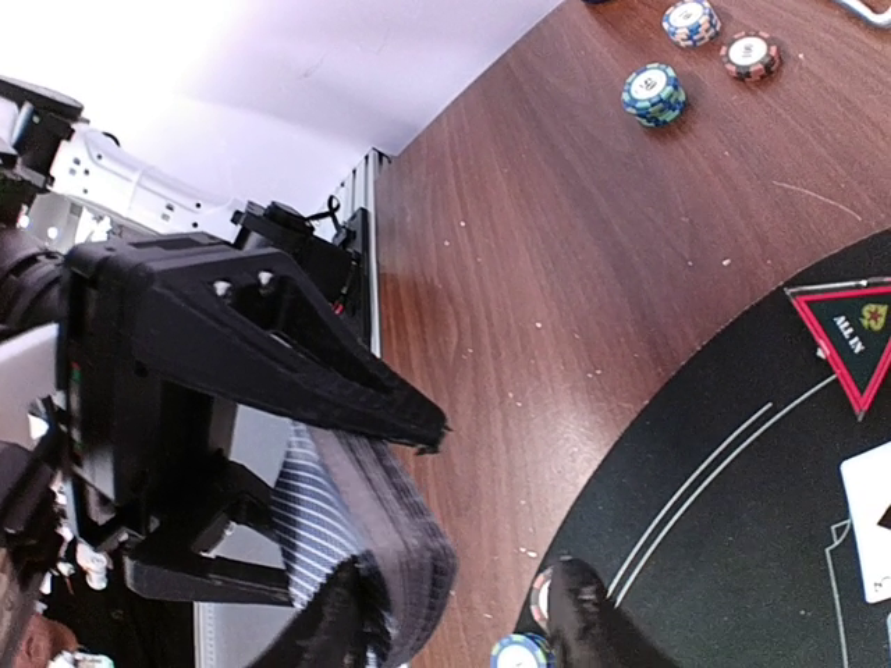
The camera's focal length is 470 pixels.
Input: How far away along the pointing direction is the red triangle marker at (x=845, y=316) from the gripper fingertips in inches? Round it.
Output: 3 in
Input: I need to point straight at the red triangle marker at (x=845, y=316). How much left/right, how much up/down in inches? Round it.
Output: right by 7 in, up by 1 in
